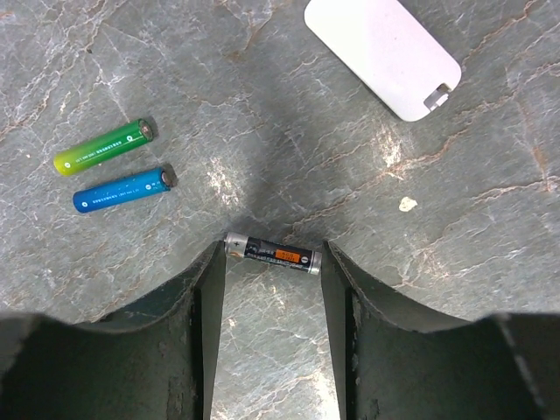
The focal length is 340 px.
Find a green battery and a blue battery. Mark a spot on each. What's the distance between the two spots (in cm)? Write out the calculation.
Green battery: pixel (136, 133), depth ≈ 13.7 cm
Blue battery: pixel (150, 183), depth ≈ 14.1 cm
Offset across the image ≈ 2.0 cm
Depth offset = 14.1 - 13.7 = 0.4 cm
Distance = √(offset across the image² + depth offset²) = √(2.0² + 0.4²) = 2.0 cm
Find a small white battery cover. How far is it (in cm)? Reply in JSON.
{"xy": [374, 35], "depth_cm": 12.5}
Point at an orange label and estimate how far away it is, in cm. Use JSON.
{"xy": [286, 255], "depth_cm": 14.9}
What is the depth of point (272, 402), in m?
0.176
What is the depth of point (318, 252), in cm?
15.1
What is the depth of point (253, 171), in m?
0.147
